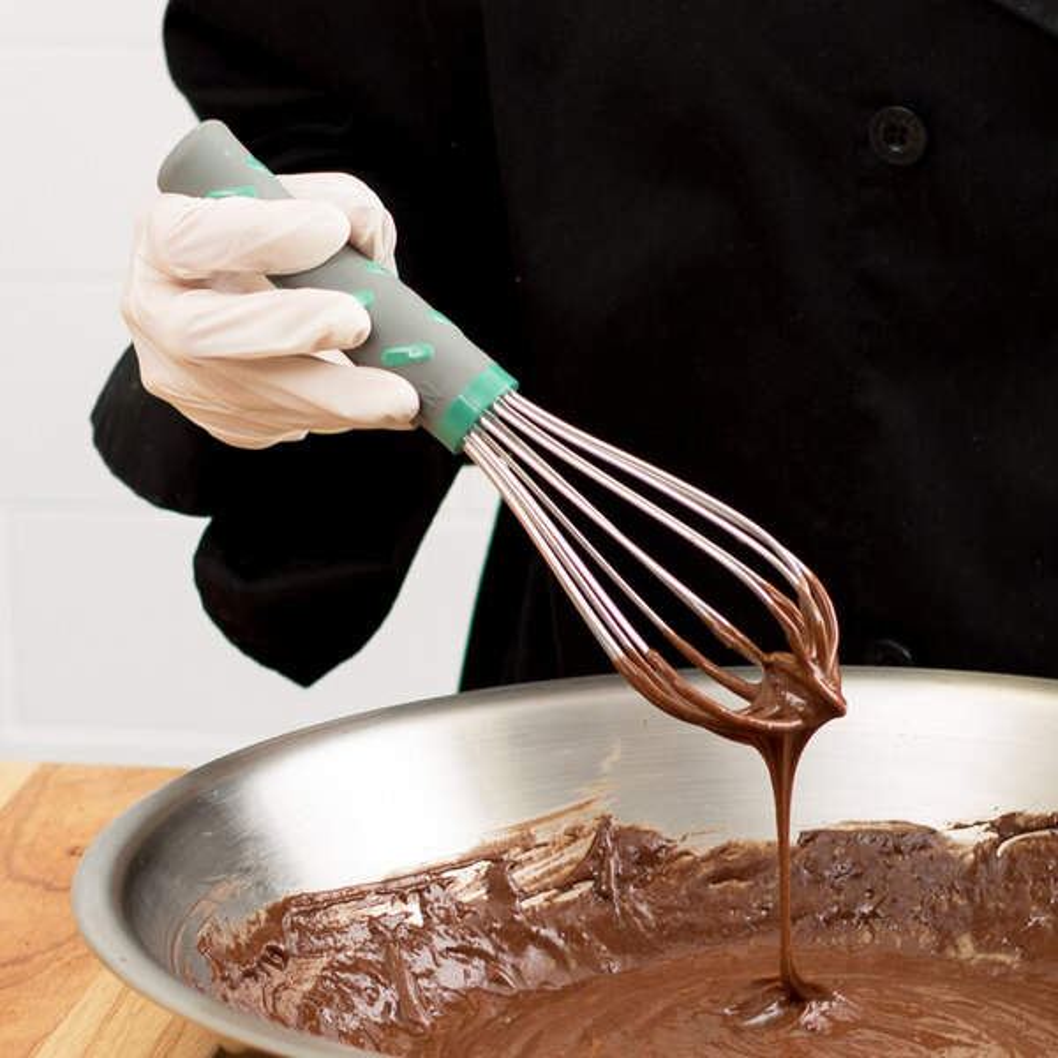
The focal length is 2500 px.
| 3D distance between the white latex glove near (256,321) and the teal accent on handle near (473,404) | 7 cm |
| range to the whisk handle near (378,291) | 73 cm |
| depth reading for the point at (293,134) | 99 cm |
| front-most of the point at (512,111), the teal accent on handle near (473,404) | the teal accent on handle near (473,404) |
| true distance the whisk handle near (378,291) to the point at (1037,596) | 30 cm |
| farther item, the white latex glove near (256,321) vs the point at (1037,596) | the point at (1037,596) |
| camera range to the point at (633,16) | 92 cm |
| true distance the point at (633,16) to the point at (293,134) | 15 cm |
